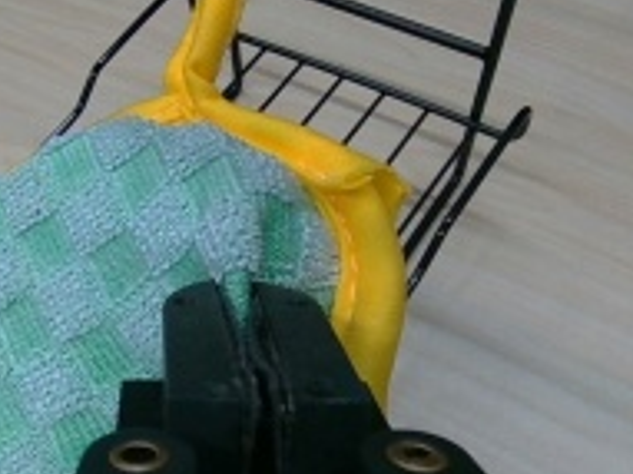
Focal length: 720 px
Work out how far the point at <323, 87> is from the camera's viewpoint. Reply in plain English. Around 33.1 centimetres.
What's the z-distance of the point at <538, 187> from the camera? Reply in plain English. The camera is 29.7 centimetres from the point at <538, 187>.
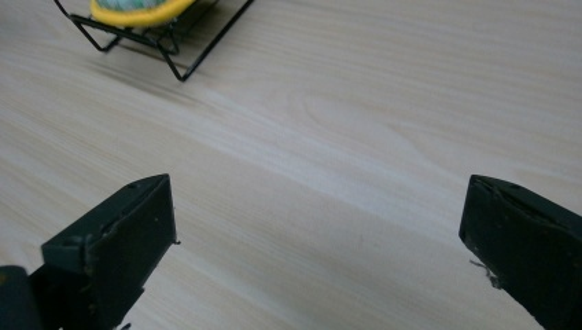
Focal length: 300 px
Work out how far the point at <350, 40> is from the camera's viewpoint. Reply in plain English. Around 26.8 centimetres.
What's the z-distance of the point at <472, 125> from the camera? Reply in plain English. The camera is 21.3 centimetres from the point at <472, 125>.
